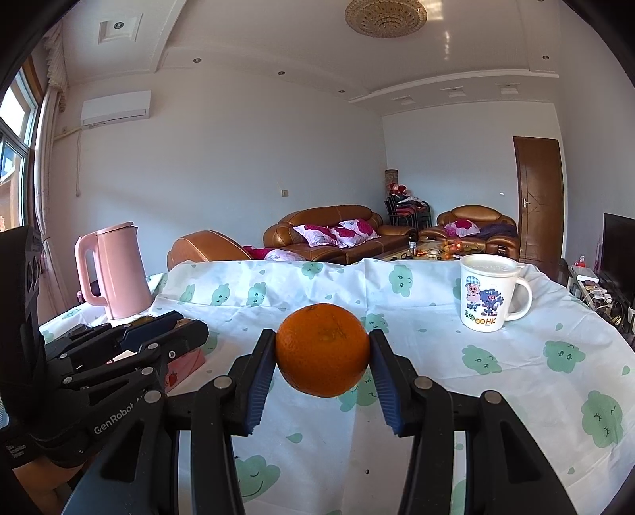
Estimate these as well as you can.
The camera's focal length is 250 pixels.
### How far away does the white cartoon mug at (491,295) sit from the point where this was shot? Round it.
26 cm.

### What depth would a depth sensor at the camera report for pixel (302,240)? Round it.
273 cm.

### How far is pixel (513,211) from me, looking through this camera? Round it.
301 cm.

### what is distance between pixel (326,159) and the white cartoon mug at (491,295)
Round it.
365 cm.

### Find the distance between pixel (348,445) and the camera. Round it.
15 cm.

### Kindly provide the distance between pixel (348,445) and pixel (400,195). Round it.
449 cm.

